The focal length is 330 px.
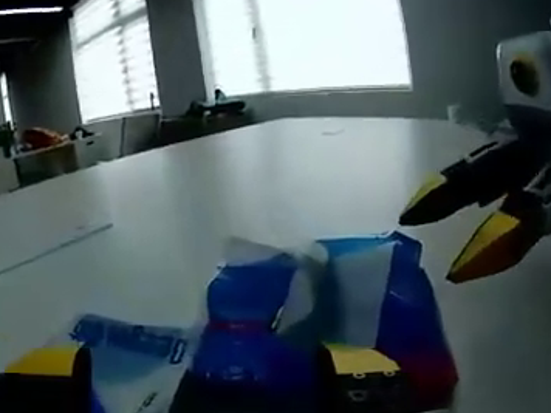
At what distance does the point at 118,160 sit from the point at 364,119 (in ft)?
3.623

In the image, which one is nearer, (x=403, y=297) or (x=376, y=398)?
(x=376, y=398)

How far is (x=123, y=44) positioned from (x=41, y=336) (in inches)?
160.71

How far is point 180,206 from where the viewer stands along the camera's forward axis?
0.481 m

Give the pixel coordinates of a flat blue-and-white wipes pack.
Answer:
[126, 364]

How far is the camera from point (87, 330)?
17.8 centimetres

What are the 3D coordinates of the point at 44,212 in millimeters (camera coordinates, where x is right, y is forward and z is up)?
(-436, 512, -16)

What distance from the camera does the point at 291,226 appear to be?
38.2 cm

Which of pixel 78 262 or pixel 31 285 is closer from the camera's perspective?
pixel 31 285

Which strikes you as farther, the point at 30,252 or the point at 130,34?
the point at 130,34

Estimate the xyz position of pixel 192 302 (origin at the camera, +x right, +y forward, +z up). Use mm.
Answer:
(-63, 246, -77)

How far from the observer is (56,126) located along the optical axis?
435.6cm

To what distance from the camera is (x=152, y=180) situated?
67.5cm

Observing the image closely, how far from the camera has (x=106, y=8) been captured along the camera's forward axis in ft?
10.802

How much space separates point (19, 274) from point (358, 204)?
430 mm

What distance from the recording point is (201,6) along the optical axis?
2598 millimetres

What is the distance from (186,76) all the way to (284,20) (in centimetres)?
113.2

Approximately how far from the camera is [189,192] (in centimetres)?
55.2
